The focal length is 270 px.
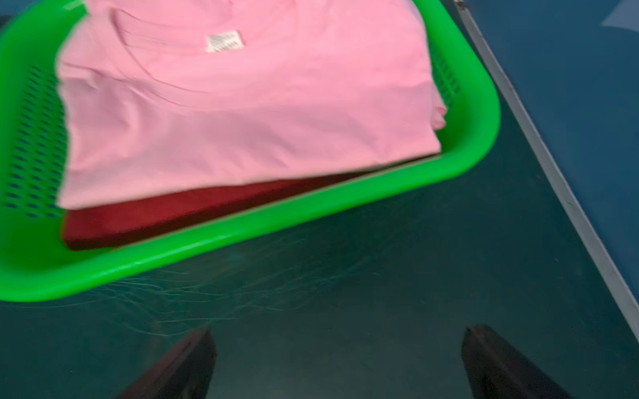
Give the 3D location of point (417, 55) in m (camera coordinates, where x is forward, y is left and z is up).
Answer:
(0.229, -0.085, 0.115)

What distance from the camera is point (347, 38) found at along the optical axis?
0.817 ft

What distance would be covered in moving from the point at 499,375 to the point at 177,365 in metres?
0.089

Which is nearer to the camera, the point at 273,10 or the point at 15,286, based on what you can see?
the point at 15,286

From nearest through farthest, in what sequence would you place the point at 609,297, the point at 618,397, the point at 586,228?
1. the point at 618,397
2. the point at 609,297
3. the point at 586,228

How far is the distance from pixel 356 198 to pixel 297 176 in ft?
0.183

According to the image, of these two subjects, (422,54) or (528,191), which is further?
(528,191)

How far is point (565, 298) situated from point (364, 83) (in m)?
0.264

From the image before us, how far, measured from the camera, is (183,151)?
22.8cm

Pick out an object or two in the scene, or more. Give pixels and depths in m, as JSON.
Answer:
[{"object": "light pink t-shirt", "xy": [240, 102], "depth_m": 0.258}, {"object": "dark red t-shirt", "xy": [148, 219], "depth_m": 0.232}, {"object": "green basket", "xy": [240, 233], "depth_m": 0.185}]

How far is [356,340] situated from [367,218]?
4.24 inches

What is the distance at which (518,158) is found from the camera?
29.8cm

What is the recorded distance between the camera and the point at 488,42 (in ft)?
1.346

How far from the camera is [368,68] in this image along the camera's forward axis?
24.3 centimetres

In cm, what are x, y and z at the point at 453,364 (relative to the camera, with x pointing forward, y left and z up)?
(22.6, -11.5, -13.1)

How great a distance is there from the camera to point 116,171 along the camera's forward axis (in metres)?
0.221

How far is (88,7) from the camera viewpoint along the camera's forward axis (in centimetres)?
25.5

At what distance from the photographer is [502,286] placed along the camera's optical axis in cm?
24.8
